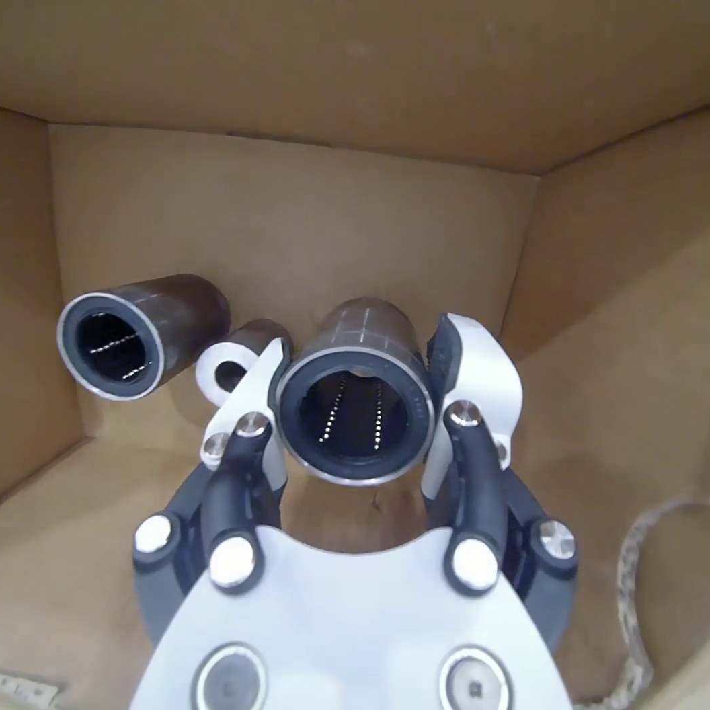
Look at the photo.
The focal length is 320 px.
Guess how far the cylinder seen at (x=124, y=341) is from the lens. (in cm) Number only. 16.4
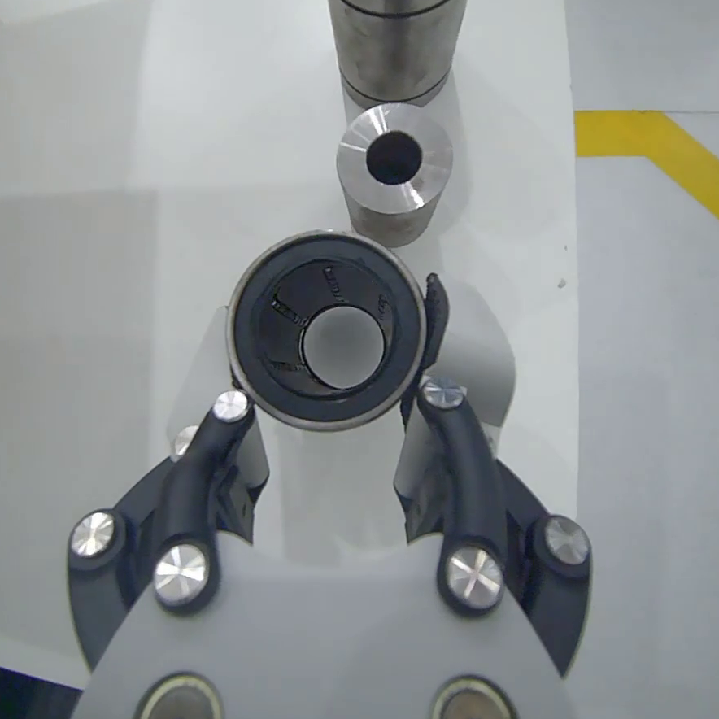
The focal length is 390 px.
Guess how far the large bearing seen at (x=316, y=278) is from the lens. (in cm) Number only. 11.4
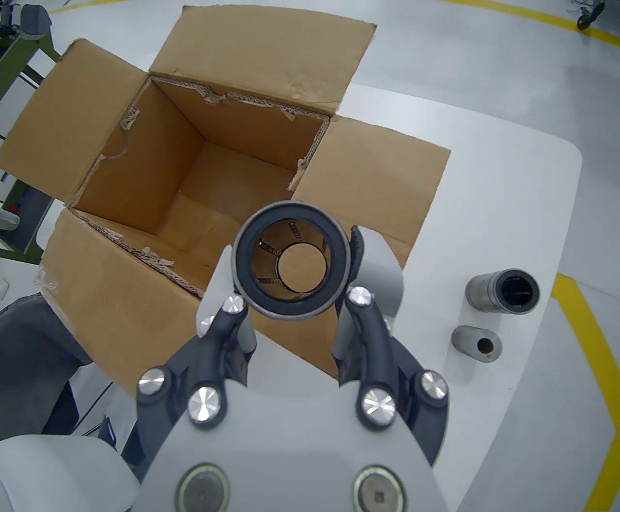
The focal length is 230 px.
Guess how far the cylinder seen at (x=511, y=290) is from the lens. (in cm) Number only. 26.6
